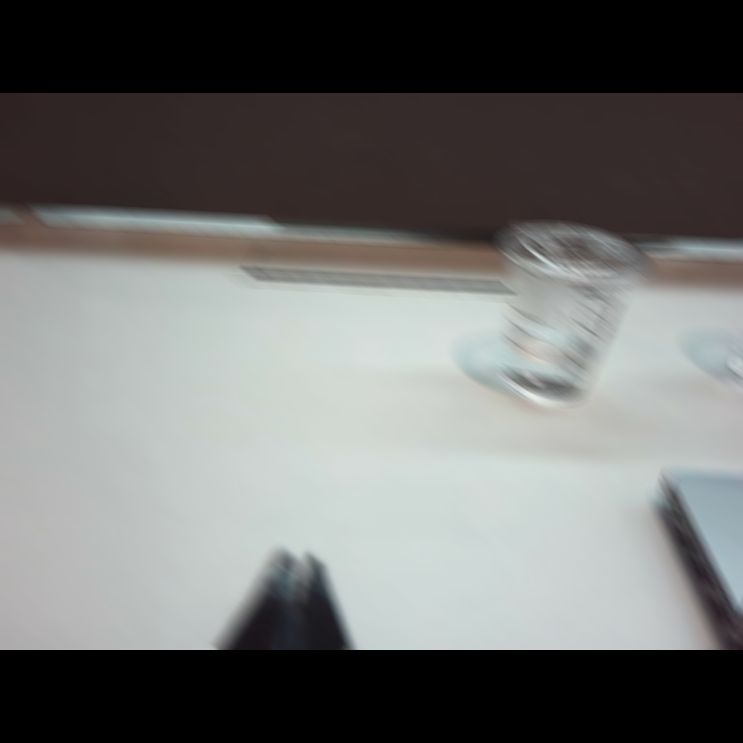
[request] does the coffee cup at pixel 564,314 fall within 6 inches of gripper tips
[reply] No.
